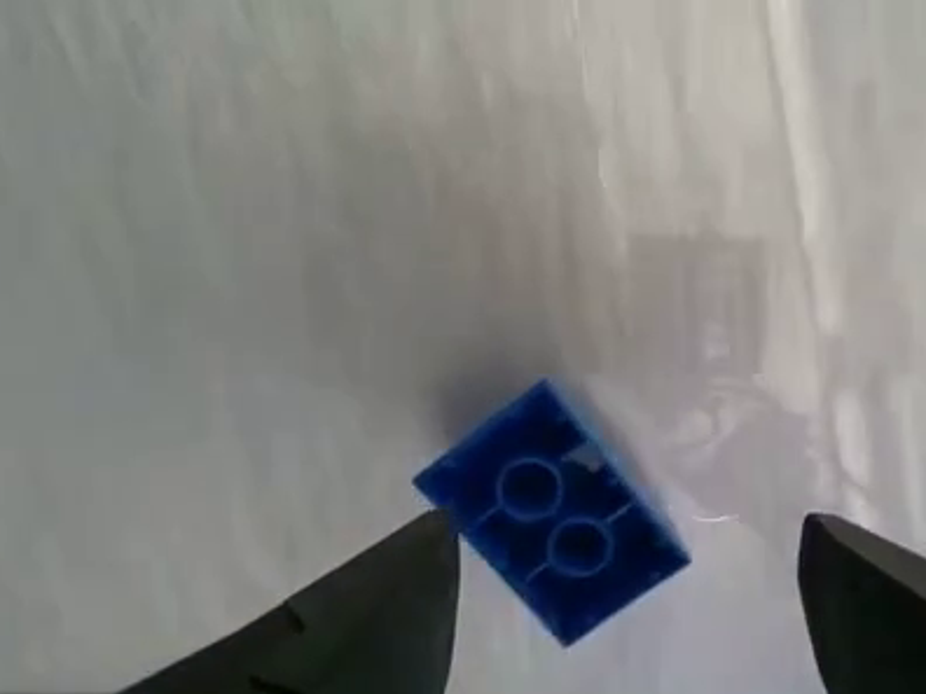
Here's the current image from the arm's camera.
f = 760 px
[INFO] the small blue block at pixel (550, 512) forward distance from tips along the tool axis: 28 mm.
[INFO] end effector lateral offset to the small blue block at pixel (550, 512): Left 12 mm.
